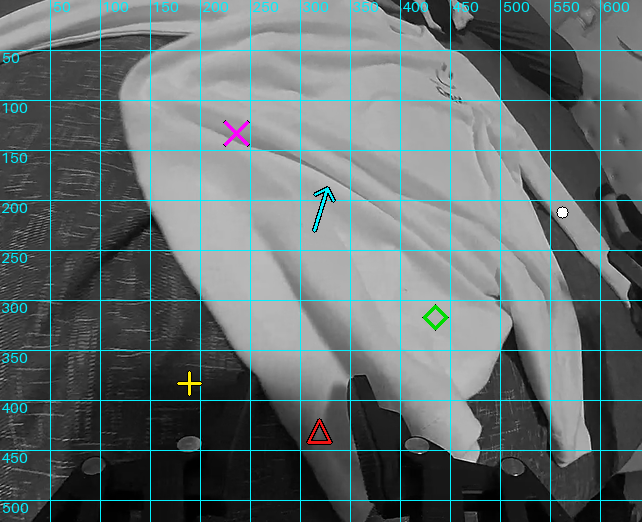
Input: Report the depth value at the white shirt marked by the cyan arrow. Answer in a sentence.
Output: The depth is 17.3cm.
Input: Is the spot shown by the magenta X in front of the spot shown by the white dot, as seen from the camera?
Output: yep
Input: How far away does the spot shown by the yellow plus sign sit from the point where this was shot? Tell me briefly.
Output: 11.3cm.
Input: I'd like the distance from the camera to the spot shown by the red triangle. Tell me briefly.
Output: 12.1cm or so.
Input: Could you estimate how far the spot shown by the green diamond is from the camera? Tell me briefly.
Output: Maybe 17.4cm.
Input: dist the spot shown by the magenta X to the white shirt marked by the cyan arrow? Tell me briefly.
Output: Best guess: 6.0cm.
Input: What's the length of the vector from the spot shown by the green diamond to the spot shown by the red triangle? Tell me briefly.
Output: approx 9.2cm
